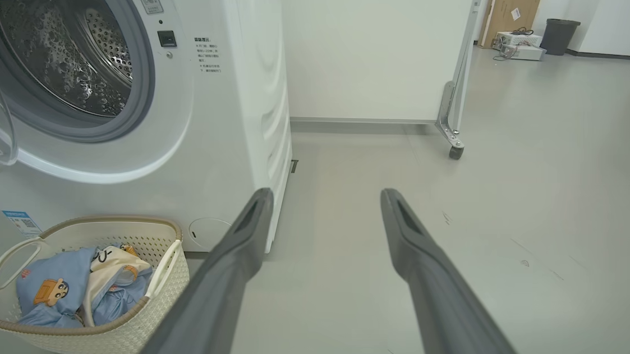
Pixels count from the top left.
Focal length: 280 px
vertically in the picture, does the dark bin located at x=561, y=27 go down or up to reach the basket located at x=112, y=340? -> down
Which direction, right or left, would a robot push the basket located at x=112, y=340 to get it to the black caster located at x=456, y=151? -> right
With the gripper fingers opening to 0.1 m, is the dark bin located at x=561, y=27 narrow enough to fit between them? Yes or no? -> no
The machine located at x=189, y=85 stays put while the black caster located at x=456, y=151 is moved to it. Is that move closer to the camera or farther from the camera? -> closer
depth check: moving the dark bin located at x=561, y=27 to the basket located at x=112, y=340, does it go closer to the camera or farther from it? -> closer
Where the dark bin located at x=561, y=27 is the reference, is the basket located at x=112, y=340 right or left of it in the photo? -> left
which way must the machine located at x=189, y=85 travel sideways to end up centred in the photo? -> right
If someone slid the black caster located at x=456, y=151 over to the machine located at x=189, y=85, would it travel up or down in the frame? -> up
